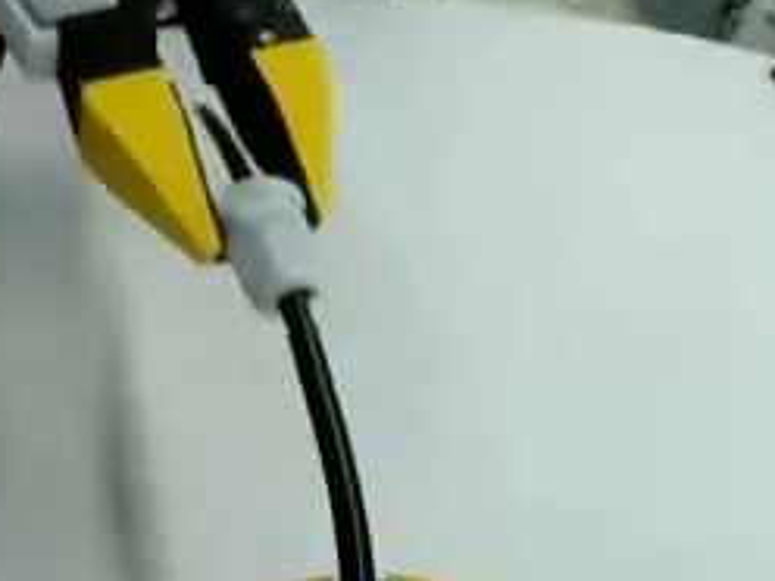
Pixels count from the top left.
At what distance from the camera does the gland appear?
0.141 m
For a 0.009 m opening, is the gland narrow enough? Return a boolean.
False
